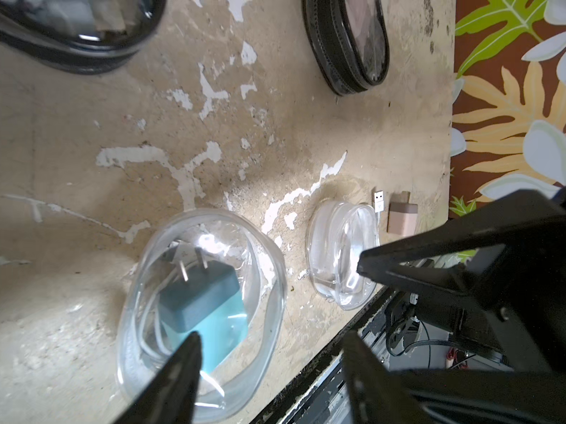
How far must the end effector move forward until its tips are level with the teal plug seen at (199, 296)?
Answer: Approximately 3.1 cm.
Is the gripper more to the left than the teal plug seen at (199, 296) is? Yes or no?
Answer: No.
